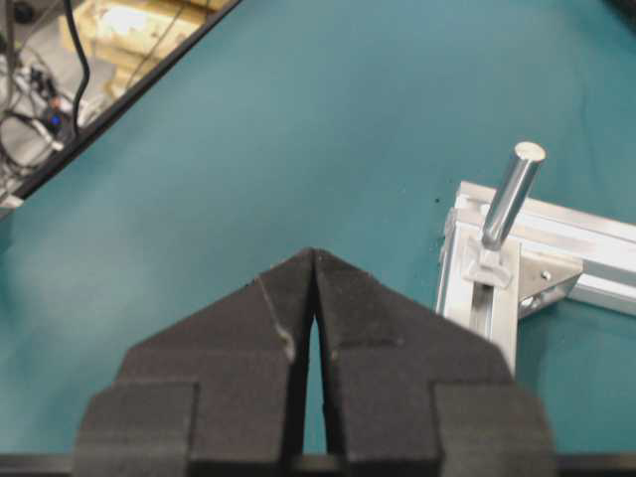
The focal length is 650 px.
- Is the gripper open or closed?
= Closed, or very nearly so
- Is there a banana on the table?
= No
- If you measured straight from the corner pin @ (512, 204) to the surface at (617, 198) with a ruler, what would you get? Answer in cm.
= 15.5
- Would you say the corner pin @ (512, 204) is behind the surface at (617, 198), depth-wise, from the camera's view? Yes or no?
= No.
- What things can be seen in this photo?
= Dark gripper fingers, a metal frame, an upright metal rod, a teal surface, black cables
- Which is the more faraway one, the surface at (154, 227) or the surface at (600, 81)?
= surface at (600, 81)
